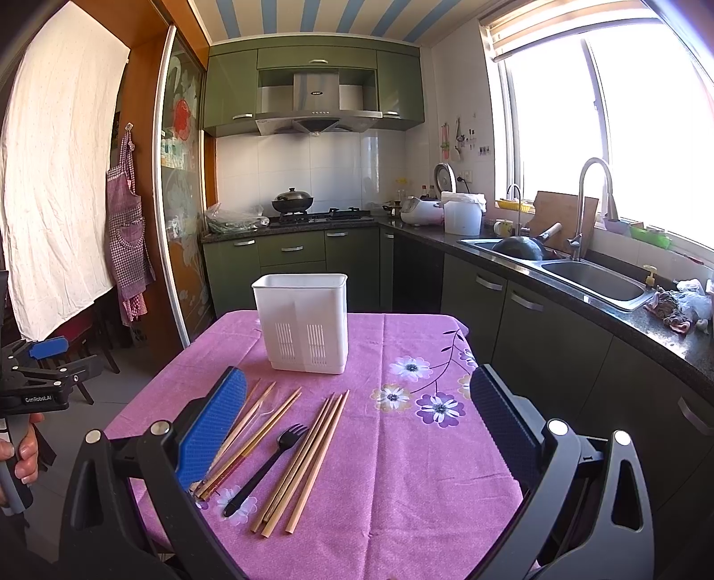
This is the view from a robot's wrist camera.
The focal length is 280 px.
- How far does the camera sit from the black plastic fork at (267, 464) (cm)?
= 27.1
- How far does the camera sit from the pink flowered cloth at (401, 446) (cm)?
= 29.9
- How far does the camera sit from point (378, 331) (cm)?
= 58.3
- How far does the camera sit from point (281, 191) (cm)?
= 217.2
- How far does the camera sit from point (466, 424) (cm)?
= 32.2
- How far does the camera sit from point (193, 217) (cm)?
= 158.8
